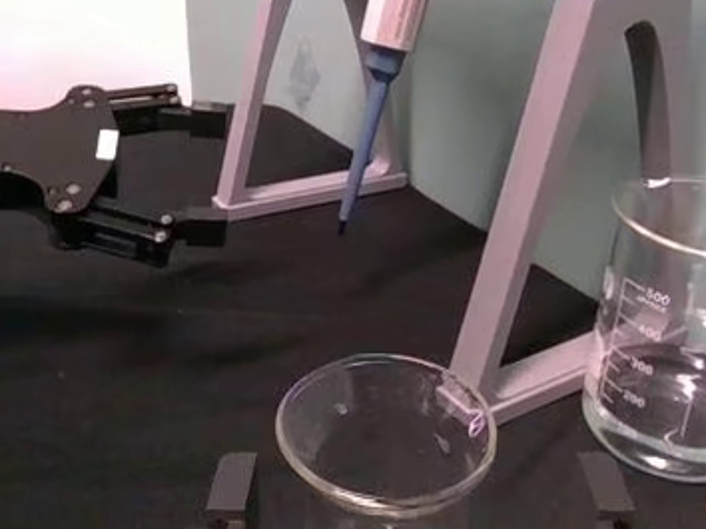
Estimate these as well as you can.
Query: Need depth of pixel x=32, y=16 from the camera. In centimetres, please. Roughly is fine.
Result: 100 centimetres
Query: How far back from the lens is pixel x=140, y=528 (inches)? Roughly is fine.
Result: 13 inches
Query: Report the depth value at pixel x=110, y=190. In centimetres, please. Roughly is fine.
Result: 36 centimetres
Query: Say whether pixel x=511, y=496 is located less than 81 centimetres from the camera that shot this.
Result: yep
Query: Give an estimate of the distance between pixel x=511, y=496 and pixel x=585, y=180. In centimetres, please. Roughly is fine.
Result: 23 centimetres
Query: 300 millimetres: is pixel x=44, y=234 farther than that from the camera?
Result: yep
